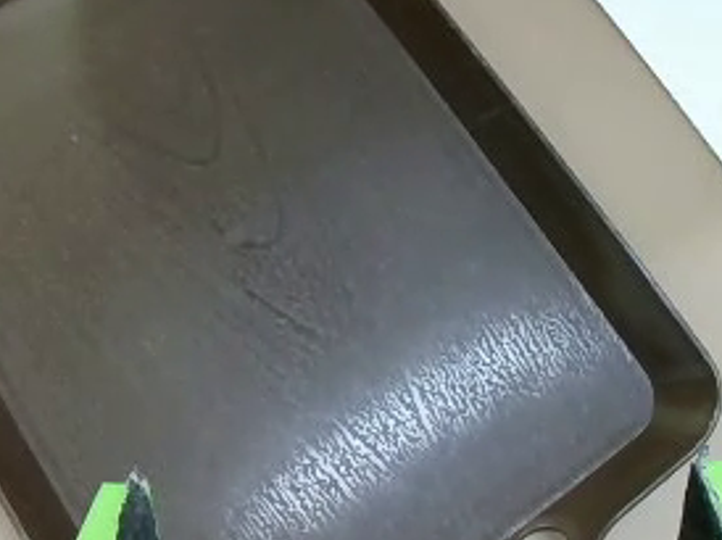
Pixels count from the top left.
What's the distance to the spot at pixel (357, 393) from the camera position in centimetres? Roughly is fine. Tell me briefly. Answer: Somewhere near 41 cm.
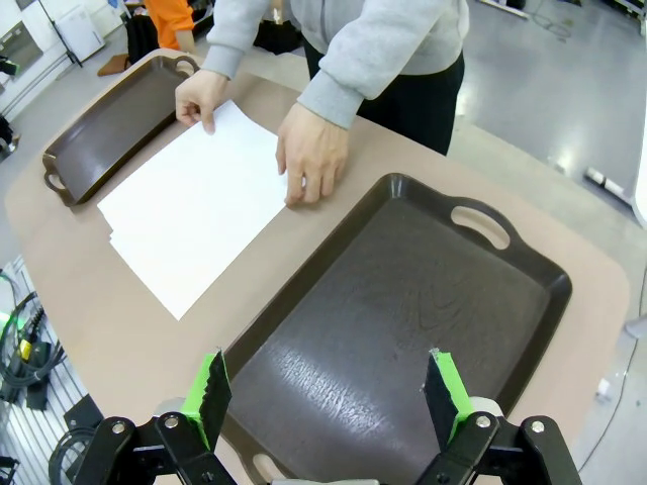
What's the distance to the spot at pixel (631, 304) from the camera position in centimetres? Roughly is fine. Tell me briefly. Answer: Somewhere near 114 cm.
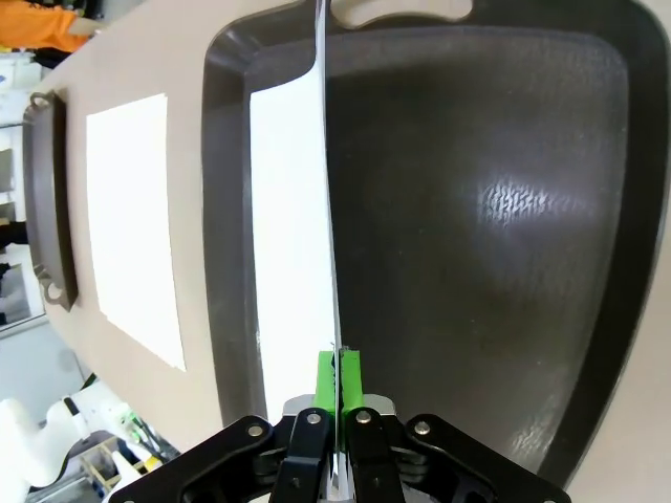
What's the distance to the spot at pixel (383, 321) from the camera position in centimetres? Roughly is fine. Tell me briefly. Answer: Somewhere near 24 cm.
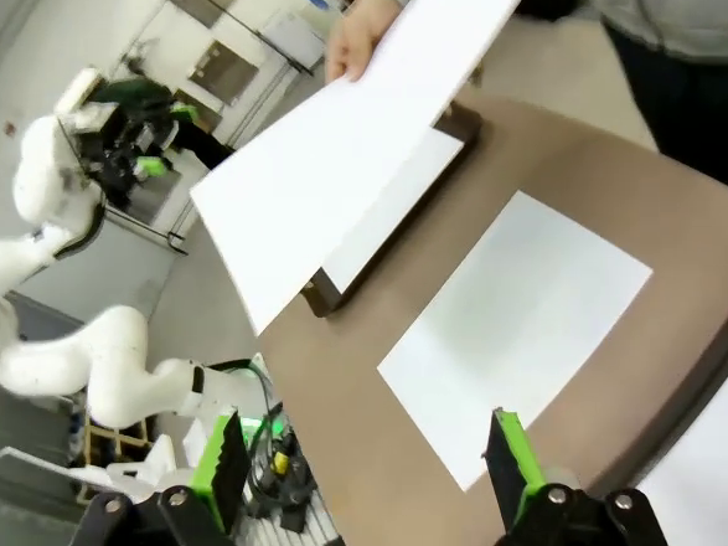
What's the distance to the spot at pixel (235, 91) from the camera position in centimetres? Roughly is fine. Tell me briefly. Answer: Somewhere near 406 cm.
